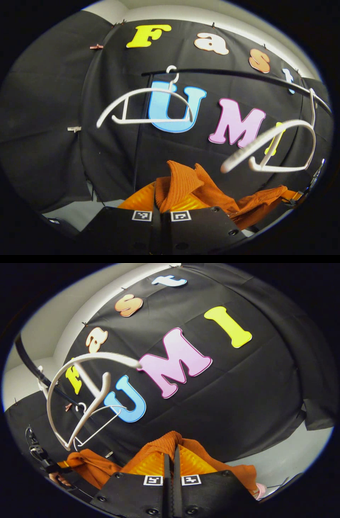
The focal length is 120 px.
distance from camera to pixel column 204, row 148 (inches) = 25.2
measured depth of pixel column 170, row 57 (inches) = 22.2
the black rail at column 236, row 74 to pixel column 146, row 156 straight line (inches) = 26.4
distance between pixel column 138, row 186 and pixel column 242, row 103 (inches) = 39.7
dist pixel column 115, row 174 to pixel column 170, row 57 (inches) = 42.2
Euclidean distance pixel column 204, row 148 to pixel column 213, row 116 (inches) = 8.6
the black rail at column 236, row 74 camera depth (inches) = 7.7
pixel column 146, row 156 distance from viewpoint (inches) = 27.2
